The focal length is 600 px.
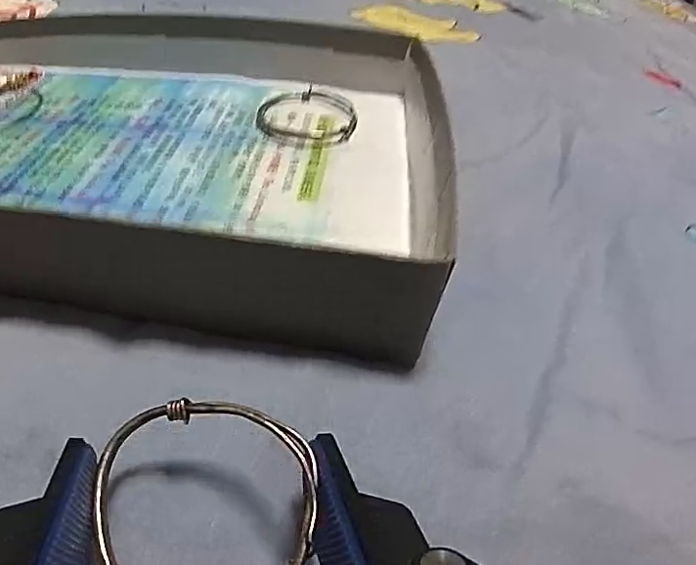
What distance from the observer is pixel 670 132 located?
35.6cm

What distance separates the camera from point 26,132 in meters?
0.244

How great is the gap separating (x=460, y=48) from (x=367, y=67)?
13.5 cm

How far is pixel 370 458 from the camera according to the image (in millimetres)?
142

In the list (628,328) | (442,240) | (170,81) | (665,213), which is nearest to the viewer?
(442,240)

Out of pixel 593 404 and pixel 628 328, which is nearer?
pixel 593 404

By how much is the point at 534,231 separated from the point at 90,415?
0.174 metres

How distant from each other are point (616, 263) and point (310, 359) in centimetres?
13.7

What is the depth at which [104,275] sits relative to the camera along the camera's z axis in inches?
5.96

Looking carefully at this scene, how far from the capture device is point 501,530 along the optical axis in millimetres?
134

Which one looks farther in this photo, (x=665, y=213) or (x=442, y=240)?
(x=665, y=213)

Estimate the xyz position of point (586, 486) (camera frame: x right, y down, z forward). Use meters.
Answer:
(0.065, 0.051, 0.144)

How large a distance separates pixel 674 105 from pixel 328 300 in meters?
0.398

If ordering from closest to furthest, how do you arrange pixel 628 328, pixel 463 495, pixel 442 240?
pixel 463 495 < pixel 442 240 < pixel 628 328

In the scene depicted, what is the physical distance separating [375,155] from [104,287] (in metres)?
0.138

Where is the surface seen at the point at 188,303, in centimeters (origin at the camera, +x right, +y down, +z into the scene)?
(-4.2, 0.5, 15.5)

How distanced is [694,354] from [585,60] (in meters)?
0.330

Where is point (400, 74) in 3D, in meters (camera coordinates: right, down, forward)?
(0.031, -0.106, 0.298)

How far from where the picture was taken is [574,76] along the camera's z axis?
40.2 cm

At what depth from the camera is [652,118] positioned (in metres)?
0.370

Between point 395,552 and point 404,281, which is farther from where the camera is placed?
point 404,281

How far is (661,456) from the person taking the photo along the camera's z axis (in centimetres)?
15.4

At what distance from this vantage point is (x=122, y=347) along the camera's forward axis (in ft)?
0.502
